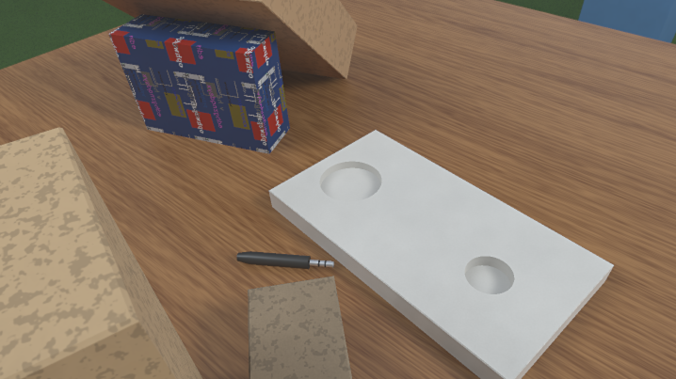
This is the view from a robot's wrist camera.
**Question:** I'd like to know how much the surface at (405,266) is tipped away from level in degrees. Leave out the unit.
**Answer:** 0

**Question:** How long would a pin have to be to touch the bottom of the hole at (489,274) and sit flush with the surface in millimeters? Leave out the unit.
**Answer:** 8

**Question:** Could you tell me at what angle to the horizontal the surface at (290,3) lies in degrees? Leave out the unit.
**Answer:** 90

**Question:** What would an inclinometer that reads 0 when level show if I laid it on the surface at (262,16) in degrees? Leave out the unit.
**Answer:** 42

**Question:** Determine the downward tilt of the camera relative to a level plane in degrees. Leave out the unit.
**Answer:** 41

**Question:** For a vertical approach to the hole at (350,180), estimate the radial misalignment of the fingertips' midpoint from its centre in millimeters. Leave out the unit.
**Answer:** 177

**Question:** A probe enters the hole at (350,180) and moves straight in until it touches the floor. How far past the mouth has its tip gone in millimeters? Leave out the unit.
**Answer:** 6

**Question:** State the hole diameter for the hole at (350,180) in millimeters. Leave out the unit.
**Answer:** 39

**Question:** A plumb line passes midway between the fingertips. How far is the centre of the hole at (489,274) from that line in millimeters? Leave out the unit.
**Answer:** 119

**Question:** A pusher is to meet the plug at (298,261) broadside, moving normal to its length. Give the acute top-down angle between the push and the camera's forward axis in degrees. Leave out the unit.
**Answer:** 9

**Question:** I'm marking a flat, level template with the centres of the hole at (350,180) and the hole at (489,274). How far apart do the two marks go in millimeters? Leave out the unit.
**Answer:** 106

